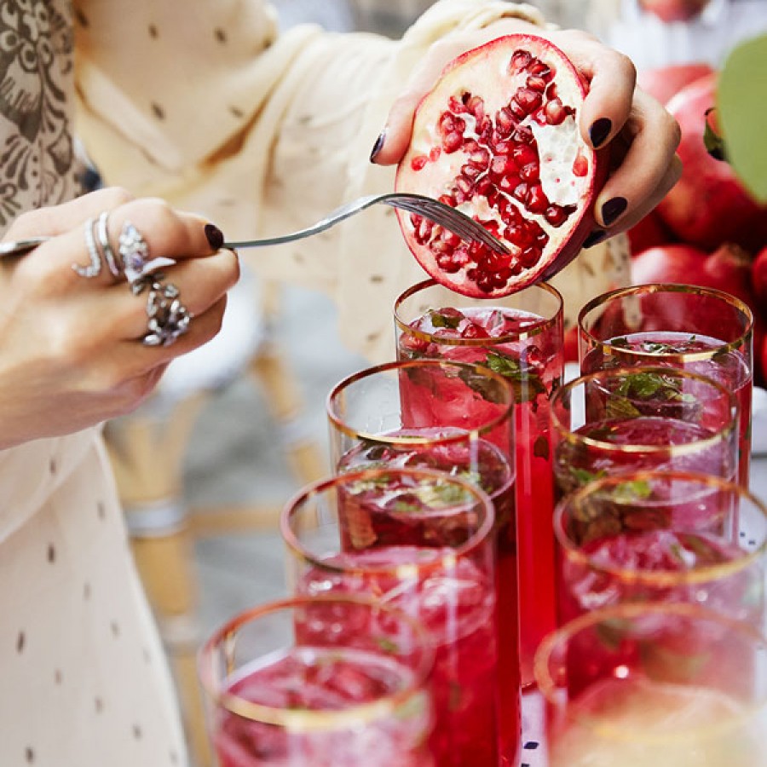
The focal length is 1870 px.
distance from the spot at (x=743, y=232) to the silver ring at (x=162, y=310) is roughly 41.7cm
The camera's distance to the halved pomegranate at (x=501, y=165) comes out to 70.9cm.
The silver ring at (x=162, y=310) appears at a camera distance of 62.3cm.
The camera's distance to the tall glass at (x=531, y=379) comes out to 63.9cm.
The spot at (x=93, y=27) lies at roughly 91.9cm from the camera.
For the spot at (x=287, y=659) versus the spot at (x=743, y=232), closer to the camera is the spot at (x=287, y=659).
